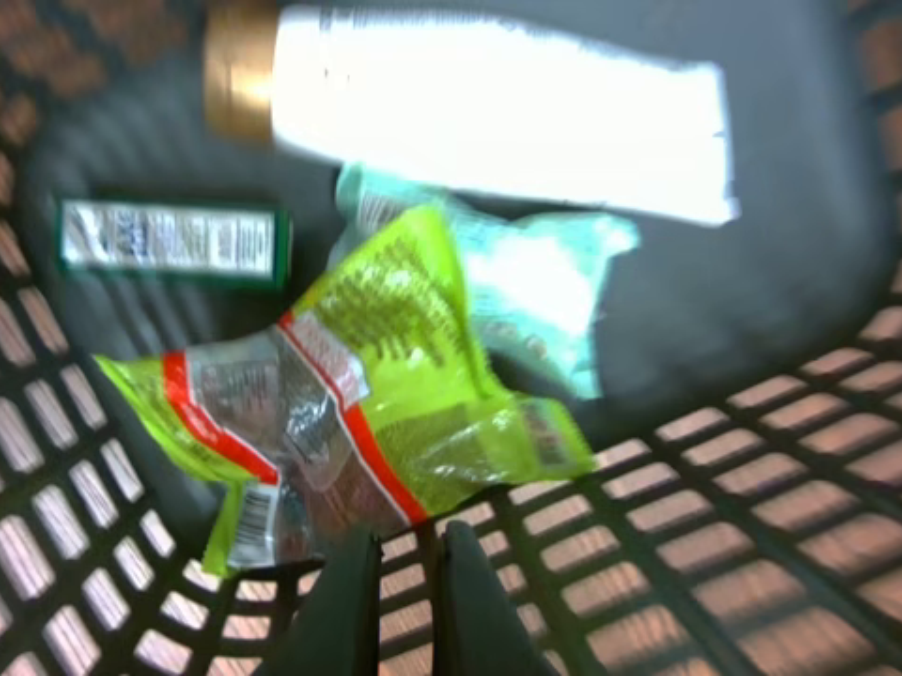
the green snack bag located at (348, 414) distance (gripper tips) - 5.8 inches.
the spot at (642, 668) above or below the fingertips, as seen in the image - Below.
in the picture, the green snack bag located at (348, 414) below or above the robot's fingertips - Above.
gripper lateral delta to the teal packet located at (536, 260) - Right by 2.2 inches.
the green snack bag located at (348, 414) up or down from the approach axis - Down.
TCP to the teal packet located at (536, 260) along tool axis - 6.4 inches.
